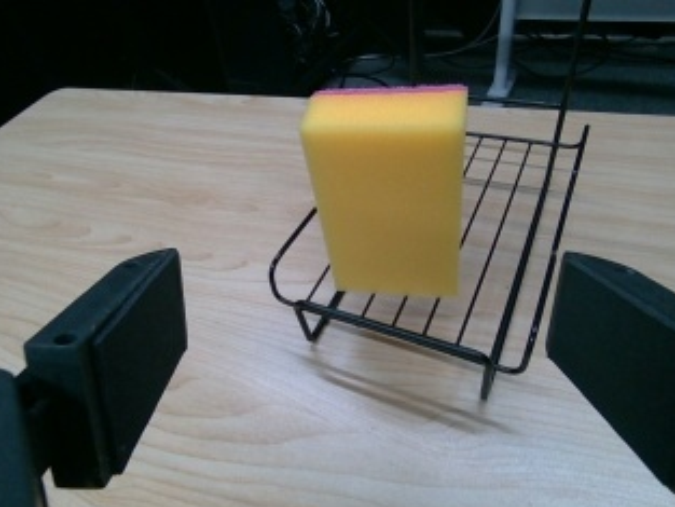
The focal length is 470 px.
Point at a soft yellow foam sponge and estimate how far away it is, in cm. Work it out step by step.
Pixel: (382, 134)
Opposite edges: (315, 190), (460, 190)
Apparent span = 460 - 315 = 145 px
True span ≈ 6.5 cm
Distance = focal length × true span / apparent span = 470 × 6.5 / 145 = 21.1 cm
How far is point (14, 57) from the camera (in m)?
1.192
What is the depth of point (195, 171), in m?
0.456
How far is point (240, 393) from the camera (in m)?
0.280
